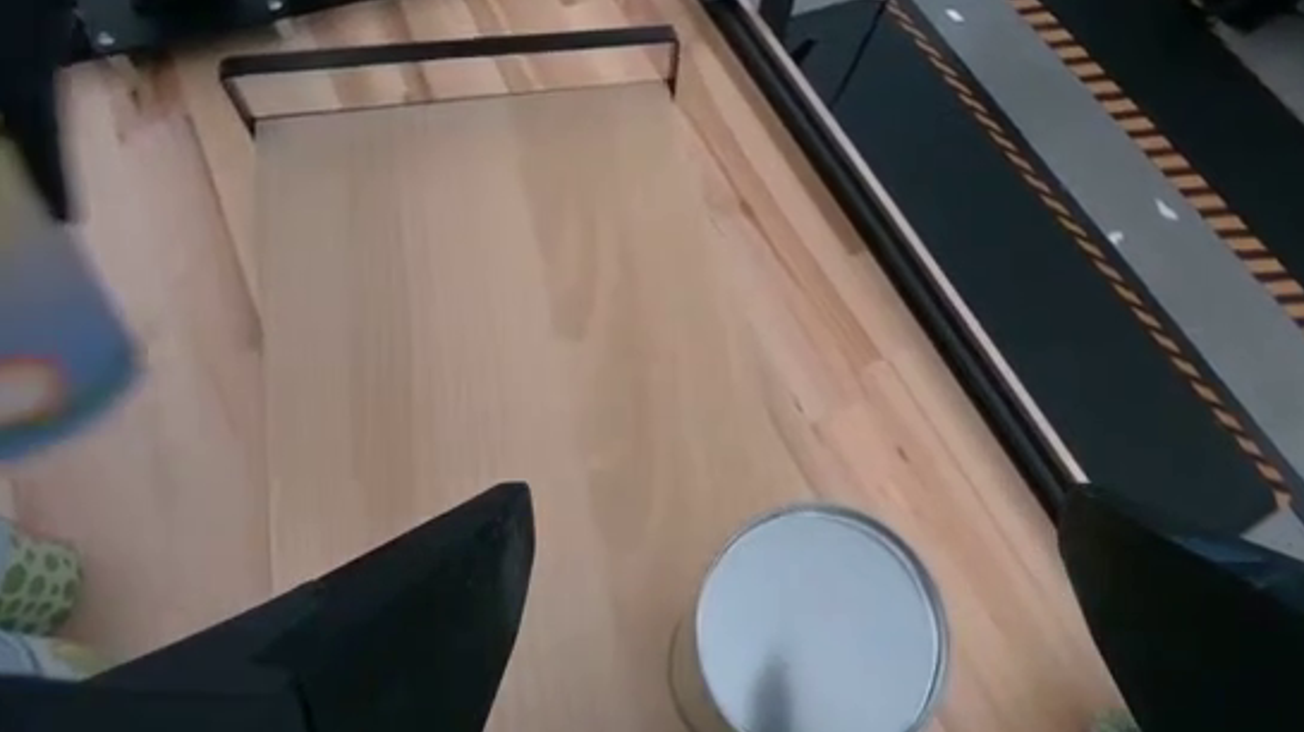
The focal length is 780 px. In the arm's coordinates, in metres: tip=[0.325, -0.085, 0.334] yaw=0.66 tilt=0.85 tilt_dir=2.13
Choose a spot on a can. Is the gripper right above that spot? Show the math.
Can: pixel (807, 663)
Spot straight below the gripper: (729, 635)
Gap right in the picture: about 0.021 m
Gap up in the picture: about -0.006 m
Picture right, in the arm's axes = (cos(yaw), sin(yaw)) = (cos(0.66), sin(0.66)) = (0.790, 0.613)
Picture up, in the arm's axes = (-sin(yaw), cos(yaw)) = (-0.613, 0.790)
Move = gap right * picture right + gap up * picture up = 0.021 * (0.790, 0.613) + (-0.006) * (-0.613, 0.790) = (0.020, 0.008) m
Goal = tip + move = (0.325, -0.085) + (0.020, 0.008) = (0.345, -0.077) m
Length of the move = sqrt(0.020^2 + 0.008^2) = 0.022 m
Lined up (within 0.02 m)? 0.022 >= 0.02, so no
